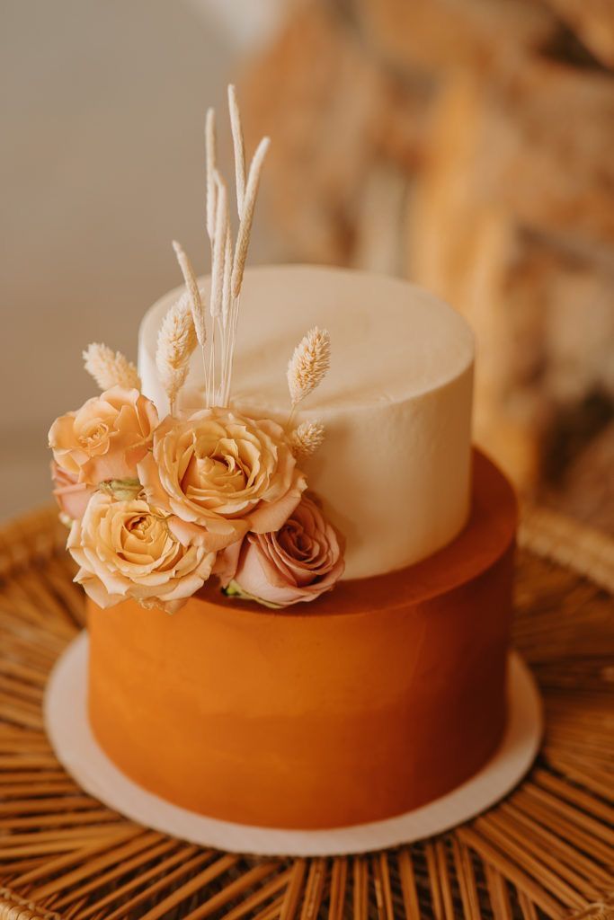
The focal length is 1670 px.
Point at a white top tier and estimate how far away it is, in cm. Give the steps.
Pixel: (357, 401)
Endpoints: (246, 271), (462, 526)
Apparent size = √((462 − 246)² + (526 − 271)²) = 334 px
Real size ≈ 15.6 cm
Distance = focal length × real size / apparent size = 1670 × 15.6 / 334 = 78.0 cm
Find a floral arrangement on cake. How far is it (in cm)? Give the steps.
Pixel: (203, 455)
Endpoints: (174, 609), (229, 86)
Apparent size = √((229 − 174)² + (609 − 86)²) = 526 px
Real size ≈ 22.6 cm
Distance = focal length × real size / apparent size = 1670 × 22.6 / 526 = 71.8 cm
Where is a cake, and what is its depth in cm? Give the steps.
Pixel: (287, 570)
Endpoints: (232, 101), (315, 825)
Apparent size = √((315 − 232)² + (825 − 101)²) = 729 px
Real size ≈ 33.5 cm
Distance = focal length × real size / apparent size = 1670 × 33.5 / 729 = 76.7 cm
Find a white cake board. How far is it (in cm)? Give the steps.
Pixel: (262, 838)
Endpoints: (59, 757), (508, 791)
Apparent size = √((508 − 59)² + (791 − 757)²) = 450 px
Real size ≈ 22.2 cm
Distance = focal length × real size / apparent size = 1670 × 22.2 / 450 = 82.4 cm
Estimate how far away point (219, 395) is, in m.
0.738
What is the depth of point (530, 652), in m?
0.952
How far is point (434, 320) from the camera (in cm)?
81.6
